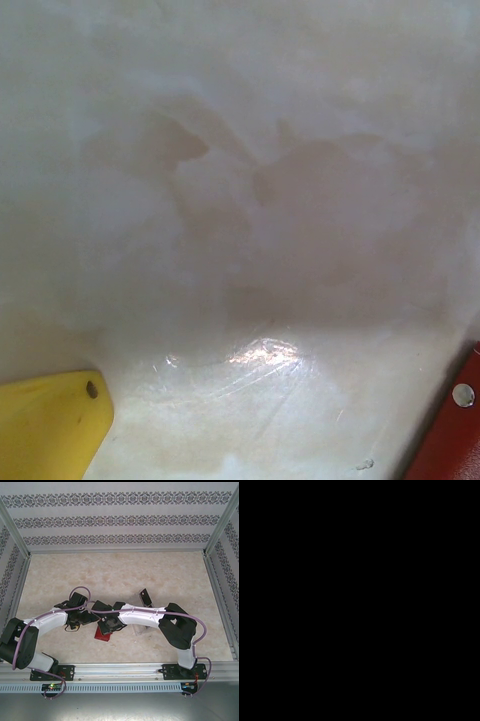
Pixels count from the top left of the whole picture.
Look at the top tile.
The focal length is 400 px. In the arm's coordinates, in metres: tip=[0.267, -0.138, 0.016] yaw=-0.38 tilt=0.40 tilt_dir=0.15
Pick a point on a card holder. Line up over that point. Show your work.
Card holder: pixel (457, 425)
Going straight down, the gripper lands at: (280, 363)
Offset right in the image ~ 0.054 m
Offset up in the image ~ -0.027 m
Image right, in the arm's axes = (cos(yaw), sin(yaw)) = (cos(-0.38), sin(-0.38)) = (0.929, -0.371)
Image up, in the arm's axes = (-sin(yaw), cos(yaw)) = (0.371, 0.929)
Move = offset right * image right + offset up * image up = 0.054 * (0.929, -0.371) + (-0.027) * (0.371, 0.929) = (0.040, -0.045) m
Goal = tip + move = (0.267, -0.138) + (0.040, -0.045) = (0.307, -0.183) m
Distance to move = sqrt(0.040**2 + (-0.045)**2) = 0.060 m
Lined up before moving (within 0.02 m)? 0.060 >= 0.02, so no
